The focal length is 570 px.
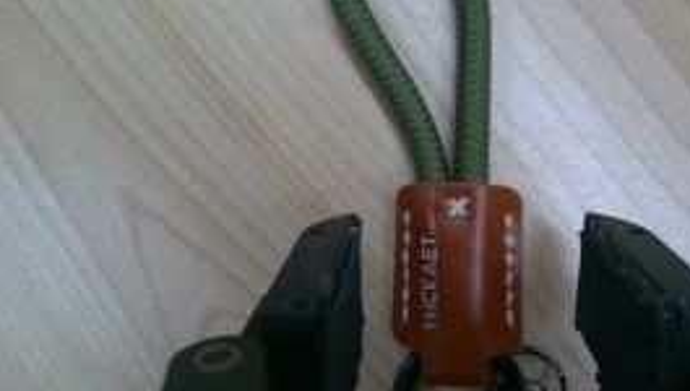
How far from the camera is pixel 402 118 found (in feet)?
0.38

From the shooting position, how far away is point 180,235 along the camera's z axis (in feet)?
0.42

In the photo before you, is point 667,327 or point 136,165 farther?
point 136,165

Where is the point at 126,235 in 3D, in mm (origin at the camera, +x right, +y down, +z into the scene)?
(-47, 9, 129)

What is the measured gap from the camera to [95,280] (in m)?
0.13

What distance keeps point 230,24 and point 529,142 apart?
0.228ft

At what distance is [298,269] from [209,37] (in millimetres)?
70

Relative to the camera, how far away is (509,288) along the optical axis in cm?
10.5

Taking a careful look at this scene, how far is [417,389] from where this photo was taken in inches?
4.58

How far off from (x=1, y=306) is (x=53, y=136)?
3.9 centimetres

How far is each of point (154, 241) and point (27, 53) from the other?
5.0 cm

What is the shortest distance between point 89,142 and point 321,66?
0.05 m

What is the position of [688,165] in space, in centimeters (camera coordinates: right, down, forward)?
(7.2, -0.7, 11.1)

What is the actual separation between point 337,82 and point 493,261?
0.168ft

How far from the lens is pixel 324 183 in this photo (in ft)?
0.40

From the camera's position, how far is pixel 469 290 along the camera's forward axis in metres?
0.10

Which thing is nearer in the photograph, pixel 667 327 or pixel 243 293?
pixel 667 327

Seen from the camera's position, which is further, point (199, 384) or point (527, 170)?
point (527, 170)

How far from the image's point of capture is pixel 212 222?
0.13 meters

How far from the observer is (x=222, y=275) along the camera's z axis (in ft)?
0.41

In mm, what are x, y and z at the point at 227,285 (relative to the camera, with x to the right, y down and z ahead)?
(-25, 19, 125)
